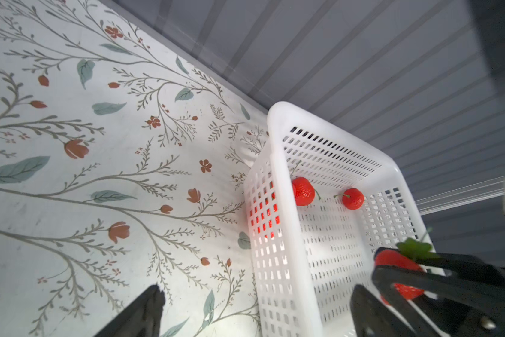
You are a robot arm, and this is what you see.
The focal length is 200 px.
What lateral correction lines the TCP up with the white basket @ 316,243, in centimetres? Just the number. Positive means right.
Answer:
10
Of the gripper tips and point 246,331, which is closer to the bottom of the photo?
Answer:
point 246,331
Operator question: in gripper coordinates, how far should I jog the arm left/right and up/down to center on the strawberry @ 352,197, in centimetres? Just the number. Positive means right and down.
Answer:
(19, 11)
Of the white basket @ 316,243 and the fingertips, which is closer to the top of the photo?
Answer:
the white basket @ 316,243
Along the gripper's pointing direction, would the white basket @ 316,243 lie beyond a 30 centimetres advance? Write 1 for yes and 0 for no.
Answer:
0
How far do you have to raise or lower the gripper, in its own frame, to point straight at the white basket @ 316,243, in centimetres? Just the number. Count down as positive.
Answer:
14
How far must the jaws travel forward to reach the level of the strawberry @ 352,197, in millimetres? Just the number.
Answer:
268
